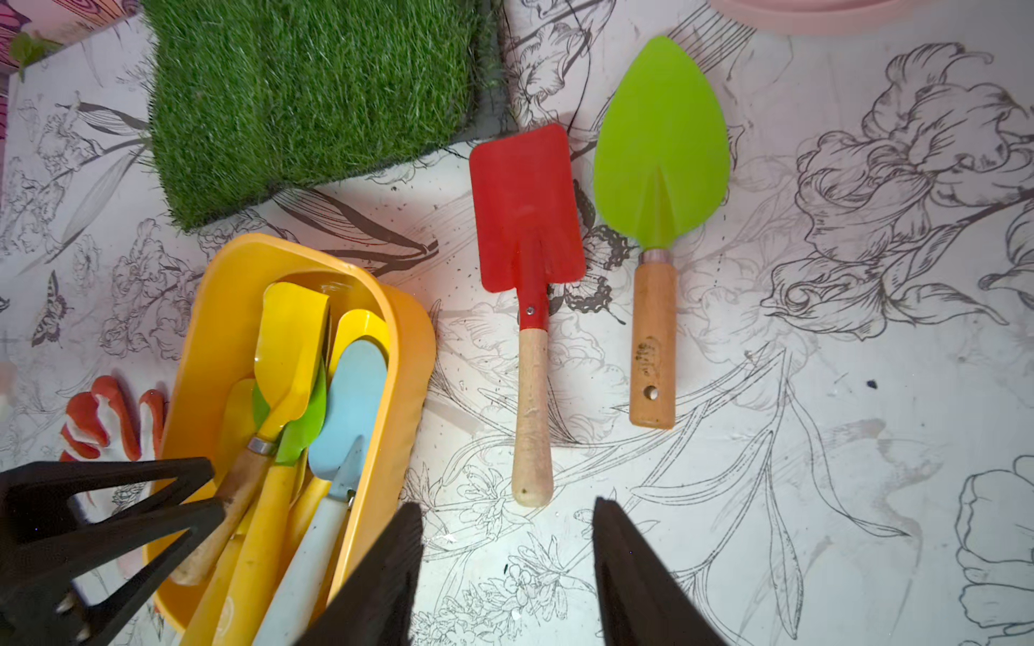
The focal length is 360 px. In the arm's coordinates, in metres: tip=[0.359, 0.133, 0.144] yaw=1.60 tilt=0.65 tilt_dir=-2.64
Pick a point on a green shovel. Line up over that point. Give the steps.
Green shovel: pixel (660, 151)
Where the gripper would land: (581, 429)
Gap right in the picture ≈ 0.048 m
Gap up in the picture ≈ 0.149 m
Picture right, in the arm's axes = (cos(yaw), sin(yaw)) = (cos(1.60), sin(1.60)) = (-0.029, 1.000)
Picture up, in the arm's axes = (-sin(yaw), cos(yaw)) = (-1.000, -0.029)
Move = gap right × picture right + gap up × picture up = 0.048 × (-0.029, 1.000) + 0.149 × (-1.000, -0.029) = (-0.150, 0.044) m
Target = tip + move = (0.359, 0.133) + (-0.150, 0.044) = (0.209, 0.177) m
Distance to move = √((-0.150)² + 0.044²) = 0.156 m
Lined up already (within 0.02 m)? 0.156 ≥ 0.02, so no
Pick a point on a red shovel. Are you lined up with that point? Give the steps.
Red shovel: pixel (523, 206)
Where the gripper would land: (581, 429)
Gap right in the picture ≈ -0.031 m
Gap up in the picture ≈ 0.128 m
Picture right, in the arm's axes = (cos(yaw), sin(yaw)) = (cos(1.60), sin(1.60)) = (-0.029, 1.000)
Picture up, in the arm's axes = (-sin(yaw), cos(yaw)) = (-1.000, -0.029)
Move = gap right × picture right + gap up × picture up = -0.031 × (-0.029, 1.000) + 0.128 × (-1.000, -0.029) = (-0.127, -0.035) m
Target = tip + move = (0.359, 0.133) + (-0.127, -0.035) = (0.232, 0.098) m
Distance to move = √((-0.127)² + (-0.035)²) = 0.132 m
Lined up (within 0.02 m)? 0.132 ≥ 0.02, so no
